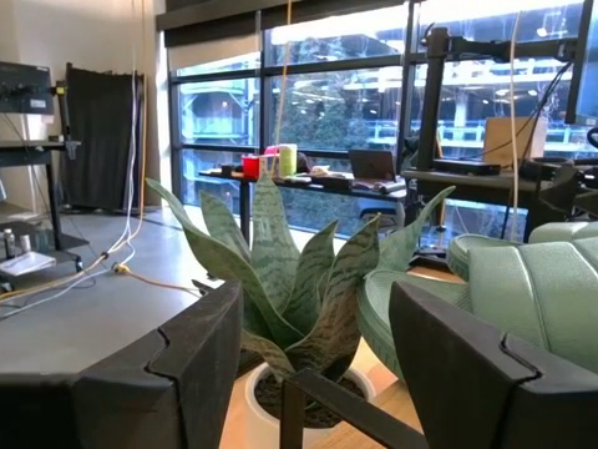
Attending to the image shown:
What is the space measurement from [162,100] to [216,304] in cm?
448.3

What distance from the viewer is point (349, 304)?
10.14 inches

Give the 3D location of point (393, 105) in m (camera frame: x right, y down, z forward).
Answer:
(0.742, -0.944, 3.239)

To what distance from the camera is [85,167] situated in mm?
3786

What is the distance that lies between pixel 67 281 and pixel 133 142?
1.856 meters

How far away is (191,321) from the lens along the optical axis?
0.078 m

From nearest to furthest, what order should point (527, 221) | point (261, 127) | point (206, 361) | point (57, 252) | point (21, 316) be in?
point (206, 361) < point (527, 221) < point (21, 316) < point (57, 252) < point (261, 127)

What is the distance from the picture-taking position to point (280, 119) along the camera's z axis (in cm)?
373.6

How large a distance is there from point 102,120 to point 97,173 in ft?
1.690

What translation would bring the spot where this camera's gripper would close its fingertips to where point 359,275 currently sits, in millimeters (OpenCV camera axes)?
(31, 11, 141)

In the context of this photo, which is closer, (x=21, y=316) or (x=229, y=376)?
(x=229, y=376)

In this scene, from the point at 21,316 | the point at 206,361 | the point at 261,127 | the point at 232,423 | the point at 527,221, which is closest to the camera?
the point at 206,361

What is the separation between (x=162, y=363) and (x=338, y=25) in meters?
3.678

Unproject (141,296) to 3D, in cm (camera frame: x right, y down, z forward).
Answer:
(-94.2, 42.7, 236.2)

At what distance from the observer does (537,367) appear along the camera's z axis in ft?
0.209

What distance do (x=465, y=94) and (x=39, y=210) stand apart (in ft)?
11.619

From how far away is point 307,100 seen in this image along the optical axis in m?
3.583

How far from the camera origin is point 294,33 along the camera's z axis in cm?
350.9

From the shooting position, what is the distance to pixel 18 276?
226.9 cm

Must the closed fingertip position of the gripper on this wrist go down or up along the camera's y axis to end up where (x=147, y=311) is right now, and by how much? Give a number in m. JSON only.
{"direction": "down", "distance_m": 0.456}

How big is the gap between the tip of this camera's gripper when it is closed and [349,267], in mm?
139

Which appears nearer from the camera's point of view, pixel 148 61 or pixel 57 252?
pixel 57 252

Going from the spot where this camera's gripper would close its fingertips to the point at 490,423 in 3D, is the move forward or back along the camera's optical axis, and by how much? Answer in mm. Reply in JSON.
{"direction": "back", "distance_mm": 45}

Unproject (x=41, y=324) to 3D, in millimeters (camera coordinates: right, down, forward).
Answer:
(-1294, 504, 1956)

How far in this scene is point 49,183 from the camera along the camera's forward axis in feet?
8.726

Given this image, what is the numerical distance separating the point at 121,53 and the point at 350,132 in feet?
7.927
